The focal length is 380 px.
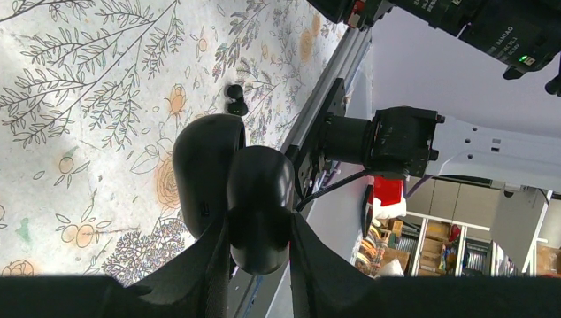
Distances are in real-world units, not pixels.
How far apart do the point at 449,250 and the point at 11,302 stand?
15.360 feet

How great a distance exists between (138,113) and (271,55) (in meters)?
0.184

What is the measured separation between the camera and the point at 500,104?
76.4cm

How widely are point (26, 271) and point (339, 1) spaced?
0.260m

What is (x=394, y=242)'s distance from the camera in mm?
4368

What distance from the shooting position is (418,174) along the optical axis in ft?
1.516

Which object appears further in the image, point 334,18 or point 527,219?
point 527,219

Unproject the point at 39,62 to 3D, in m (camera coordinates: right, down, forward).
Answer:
(-0.108, -0.043, 0.167)

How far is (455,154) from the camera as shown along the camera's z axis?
0.447 metres

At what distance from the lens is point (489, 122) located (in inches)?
31.48

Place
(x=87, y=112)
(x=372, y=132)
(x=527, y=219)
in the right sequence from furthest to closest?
(x=527, y=219), (x=372, y=132), (x=87, y=112)

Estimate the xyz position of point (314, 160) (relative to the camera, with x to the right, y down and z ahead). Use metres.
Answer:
(0.045, 0.003, 0.513)

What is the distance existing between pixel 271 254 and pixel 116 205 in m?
0.127

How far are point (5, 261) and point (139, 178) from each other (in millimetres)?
86

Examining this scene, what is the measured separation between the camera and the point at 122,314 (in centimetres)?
3.9

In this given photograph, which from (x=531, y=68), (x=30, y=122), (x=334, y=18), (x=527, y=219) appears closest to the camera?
(x=30, y=122)

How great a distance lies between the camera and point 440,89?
788 mm

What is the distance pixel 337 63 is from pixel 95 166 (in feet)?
1.470

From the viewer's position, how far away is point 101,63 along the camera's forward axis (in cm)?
19.7

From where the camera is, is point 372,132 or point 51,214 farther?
point 372,132

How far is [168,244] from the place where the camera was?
0.887 feet

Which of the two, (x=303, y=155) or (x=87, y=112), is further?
(x=303, y=155)

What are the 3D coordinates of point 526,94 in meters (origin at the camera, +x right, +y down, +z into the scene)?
(0.463, -0.122, 0.730)
